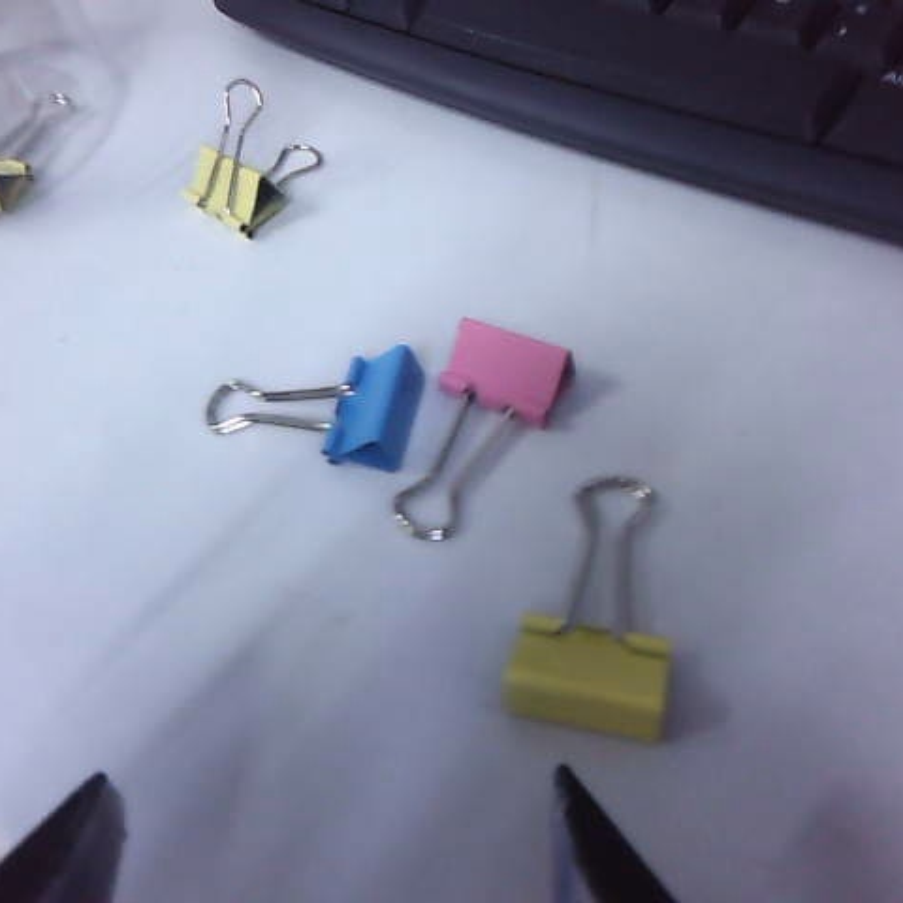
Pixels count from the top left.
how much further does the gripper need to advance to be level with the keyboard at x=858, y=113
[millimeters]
About 132 mm, forward only.
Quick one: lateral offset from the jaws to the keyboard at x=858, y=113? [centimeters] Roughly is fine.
Maybe 10 cm to the right.
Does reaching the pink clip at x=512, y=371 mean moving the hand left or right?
That's right.
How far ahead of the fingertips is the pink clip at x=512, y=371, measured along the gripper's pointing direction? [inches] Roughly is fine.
Something like 4 in.
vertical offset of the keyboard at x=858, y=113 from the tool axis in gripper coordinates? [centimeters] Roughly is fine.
It's 5 cm up in the gripper's frame.
